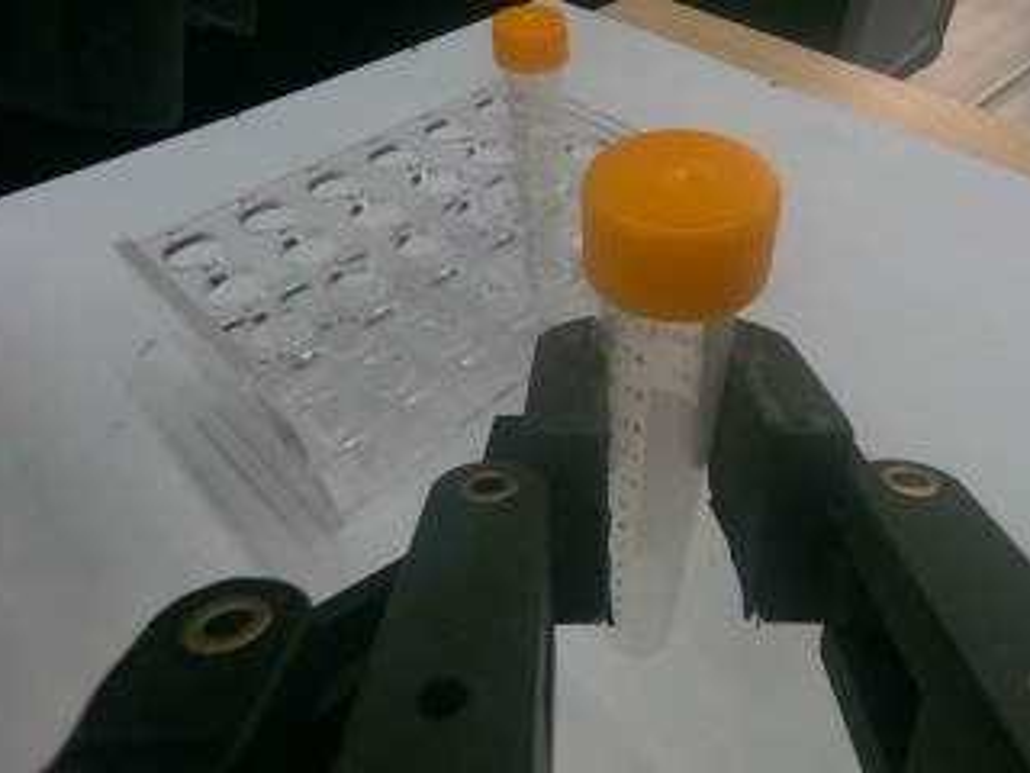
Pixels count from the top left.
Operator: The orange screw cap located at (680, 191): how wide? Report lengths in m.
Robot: 0.017m
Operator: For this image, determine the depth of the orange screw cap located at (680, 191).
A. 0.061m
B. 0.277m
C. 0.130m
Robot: A. 0.061m
